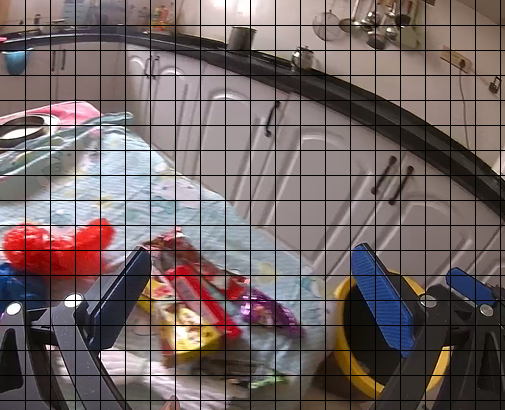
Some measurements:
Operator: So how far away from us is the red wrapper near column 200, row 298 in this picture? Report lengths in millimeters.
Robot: Roughly 215 mm.
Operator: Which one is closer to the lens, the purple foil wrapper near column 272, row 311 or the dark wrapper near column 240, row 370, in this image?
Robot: The dark wrapper.
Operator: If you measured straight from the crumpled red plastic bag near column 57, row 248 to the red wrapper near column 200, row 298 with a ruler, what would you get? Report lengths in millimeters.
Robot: Roughly 143 mm.
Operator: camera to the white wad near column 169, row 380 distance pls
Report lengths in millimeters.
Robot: Roughly 139 mm.
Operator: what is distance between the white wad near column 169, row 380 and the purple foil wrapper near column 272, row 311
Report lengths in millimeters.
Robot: Roughly 122 mm.
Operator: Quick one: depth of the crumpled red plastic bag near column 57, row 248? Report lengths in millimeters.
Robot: Roughly 168 mm.
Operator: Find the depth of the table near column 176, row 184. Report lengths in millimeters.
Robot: Roughly 374 mm.
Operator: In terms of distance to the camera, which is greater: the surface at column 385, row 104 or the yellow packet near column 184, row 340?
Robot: The surface at column 385, row 104.
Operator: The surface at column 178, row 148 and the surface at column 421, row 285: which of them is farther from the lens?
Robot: The surface at column 178, row 148.
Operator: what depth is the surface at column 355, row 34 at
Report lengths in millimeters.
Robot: Roughly 928 mm.
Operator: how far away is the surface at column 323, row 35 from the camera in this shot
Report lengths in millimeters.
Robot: Roughly 1013 mm.
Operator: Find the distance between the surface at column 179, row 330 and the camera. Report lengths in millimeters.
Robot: Roughly 165 mm.
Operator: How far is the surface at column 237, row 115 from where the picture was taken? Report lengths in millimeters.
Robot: Roughly 853 mm.
